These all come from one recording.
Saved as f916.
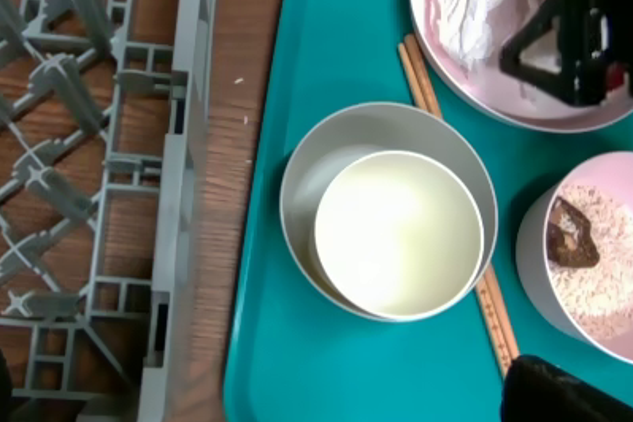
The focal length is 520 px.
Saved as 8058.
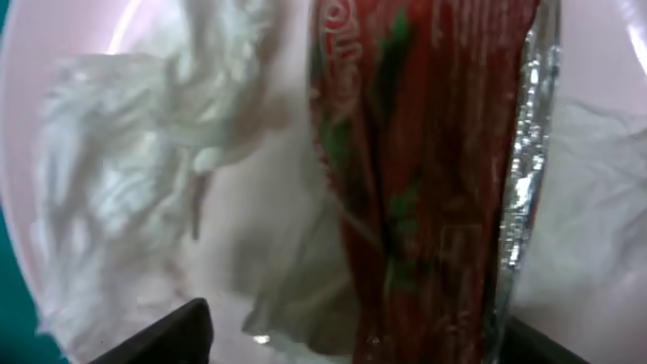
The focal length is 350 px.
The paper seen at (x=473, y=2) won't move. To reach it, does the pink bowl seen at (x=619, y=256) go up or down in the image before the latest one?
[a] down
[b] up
[b]
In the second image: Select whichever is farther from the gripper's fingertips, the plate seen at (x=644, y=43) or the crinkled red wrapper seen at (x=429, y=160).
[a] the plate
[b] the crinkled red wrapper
[a]
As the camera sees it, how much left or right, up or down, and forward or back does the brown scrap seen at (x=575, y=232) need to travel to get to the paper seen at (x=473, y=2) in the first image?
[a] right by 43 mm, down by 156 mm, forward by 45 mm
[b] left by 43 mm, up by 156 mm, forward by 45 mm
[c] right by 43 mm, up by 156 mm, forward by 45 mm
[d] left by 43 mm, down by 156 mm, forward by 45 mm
[b]
